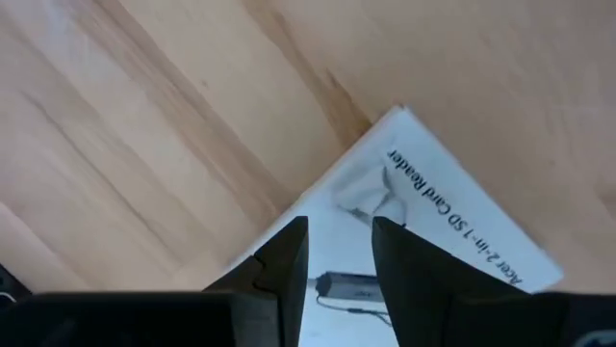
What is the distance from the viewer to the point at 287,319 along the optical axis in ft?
0.215

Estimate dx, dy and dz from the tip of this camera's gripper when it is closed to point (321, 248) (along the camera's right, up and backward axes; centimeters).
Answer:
(-0.5, -1.5, -3.4)

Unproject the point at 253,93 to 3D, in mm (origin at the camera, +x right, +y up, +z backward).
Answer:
(-23, 34, -129)

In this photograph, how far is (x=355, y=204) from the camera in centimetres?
13.4

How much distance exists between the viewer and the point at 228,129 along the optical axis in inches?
5.39

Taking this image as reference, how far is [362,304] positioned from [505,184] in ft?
0.274

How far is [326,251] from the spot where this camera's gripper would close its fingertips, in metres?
0.038

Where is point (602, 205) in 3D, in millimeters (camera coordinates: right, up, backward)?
(111, -12, -117)

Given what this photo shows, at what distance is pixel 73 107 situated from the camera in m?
0.149

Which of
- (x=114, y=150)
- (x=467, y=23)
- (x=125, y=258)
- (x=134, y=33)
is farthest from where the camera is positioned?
(x=125, y=258)

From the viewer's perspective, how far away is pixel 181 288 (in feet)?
0.570

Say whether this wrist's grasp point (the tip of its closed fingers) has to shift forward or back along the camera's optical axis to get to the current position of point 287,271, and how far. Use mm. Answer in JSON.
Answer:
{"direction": "back", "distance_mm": 43}

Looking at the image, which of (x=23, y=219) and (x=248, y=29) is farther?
(x=23, y=219)

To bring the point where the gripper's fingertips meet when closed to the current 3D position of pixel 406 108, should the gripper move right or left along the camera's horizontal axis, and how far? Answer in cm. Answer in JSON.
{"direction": "right", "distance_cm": 2.7}

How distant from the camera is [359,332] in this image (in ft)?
0.518

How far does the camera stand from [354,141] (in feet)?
0.420

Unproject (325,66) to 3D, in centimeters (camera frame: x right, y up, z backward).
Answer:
(0.7, 4.2, -12.0)

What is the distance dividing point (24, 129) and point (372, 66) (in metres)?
0.177

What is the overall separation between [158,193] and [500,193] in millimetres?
155

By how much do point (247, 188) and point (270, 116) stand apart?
0.036 meters

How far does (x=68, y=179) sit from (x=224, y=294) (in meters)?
0.176

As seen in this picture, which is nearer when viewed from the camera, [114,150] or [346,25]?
[346,25]

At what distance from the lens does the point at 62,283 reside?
0.193 metres

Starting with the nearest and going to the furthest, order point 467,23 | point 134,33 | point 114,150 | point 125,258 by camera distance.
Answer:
point 467,23 < point 134,33 < point 114,150 < point 125,258

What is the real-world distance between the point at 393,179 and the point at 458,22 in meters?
0.061

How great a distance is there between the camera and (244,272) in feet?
0.215

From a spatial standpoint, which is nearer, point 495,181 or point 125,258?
point 495,181
